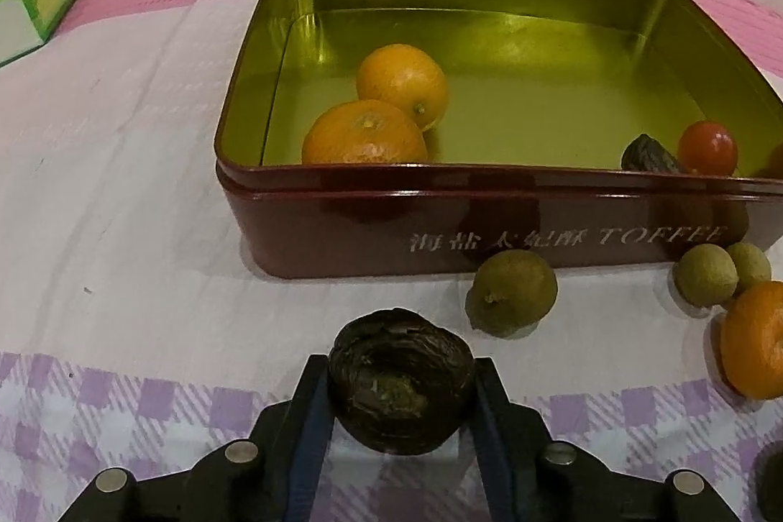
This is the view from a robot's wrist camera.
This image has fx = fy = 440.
If a function returns true when its first argument is farther from the camera, does `check(the tomato at column 710, row 150, the dark wrinkled fruit at column 397, row 371)` return true? Answer: Yes
From the camera's perspective, is 'to the right of the dark wrinkled fruit at column 397, row 371' a wrong description of where the tomato at column 710, row 150 is? Answer: No
If the screen darkens row by row starting at the top, which of the tomato at column 710, row 150 or the dark wrinkled fruit at column 397, row 371 goes dark first? Answer: The tomato
Someone told to hand over the left one of the dark wrinkled fruit at column 397, row 371 and the tomato at column 710, row 150, as seen in this photo, gives the dark wrinkled fruit at column 397, row 371. Was that wrong? Answer: No
